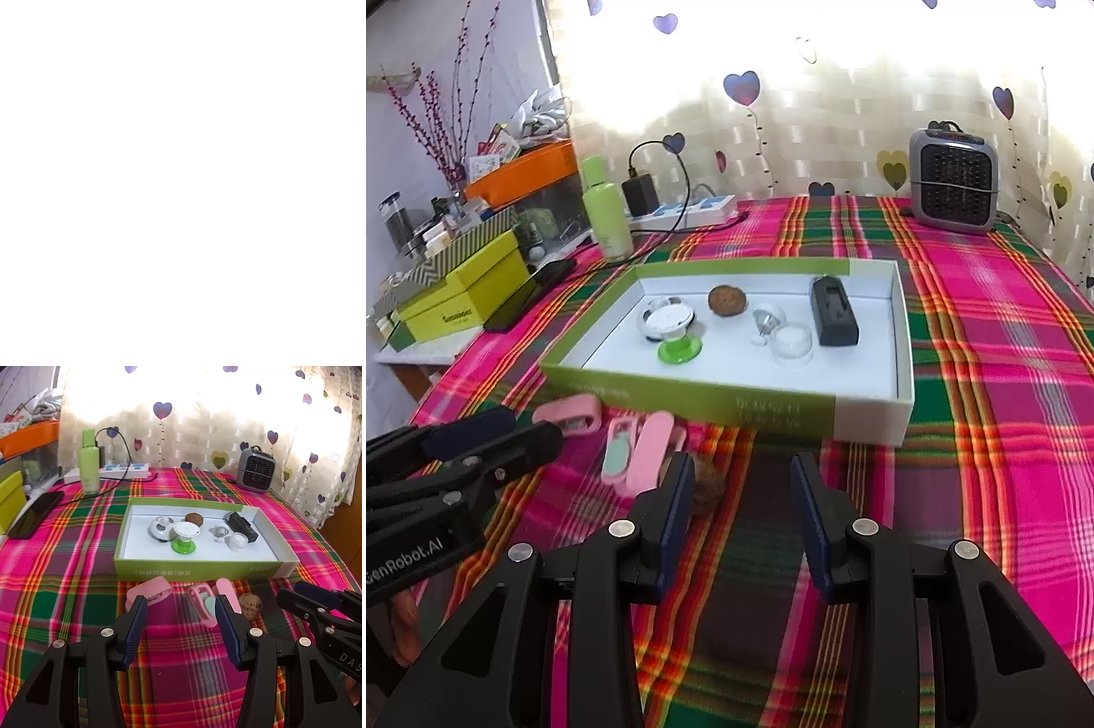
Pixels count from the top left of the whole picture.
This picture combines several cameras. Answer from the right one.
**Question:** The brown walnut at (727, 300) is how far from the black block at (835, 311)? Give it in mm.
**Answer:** 84 millimetres

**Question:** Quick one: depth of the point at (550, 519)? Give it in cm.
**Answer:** 16.7 centimetres

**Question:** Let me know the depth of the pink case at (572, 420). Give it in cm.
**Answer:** 21.1 centimetres

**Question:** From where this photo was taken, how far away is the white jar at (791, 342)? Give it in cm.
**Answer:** 21.1 centimetres

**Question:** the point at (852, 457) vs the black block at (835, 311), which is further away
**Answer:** The black block at (835, 311)

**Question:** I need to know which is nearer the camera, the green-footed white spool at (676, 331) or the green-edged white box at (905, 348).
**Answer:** The green-edged white box

